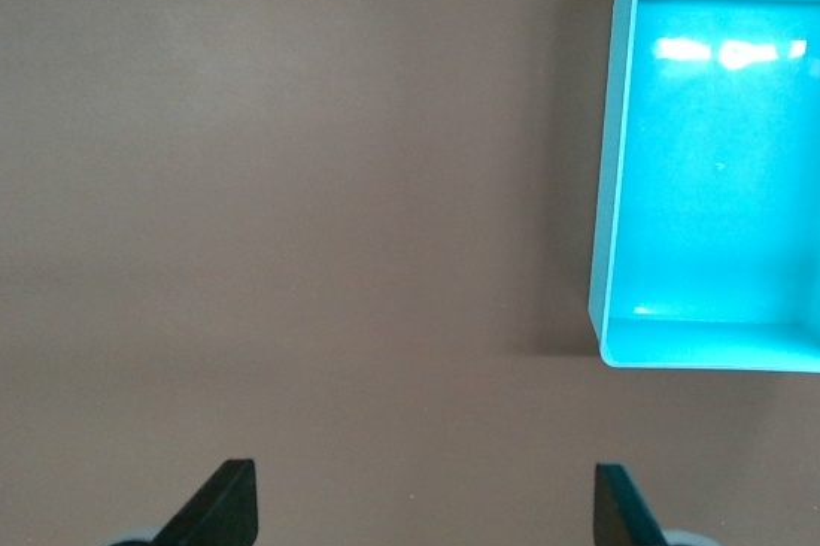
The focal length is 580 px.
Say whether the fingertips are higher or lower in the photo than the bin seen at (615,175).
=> Lower.
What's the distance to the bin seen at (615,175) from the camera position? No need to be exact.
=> Approx. 456 mm.
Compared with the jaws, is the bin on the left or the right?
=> Right.
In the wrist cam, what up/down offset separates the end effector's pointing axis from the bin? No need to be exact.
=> 97 mm up.
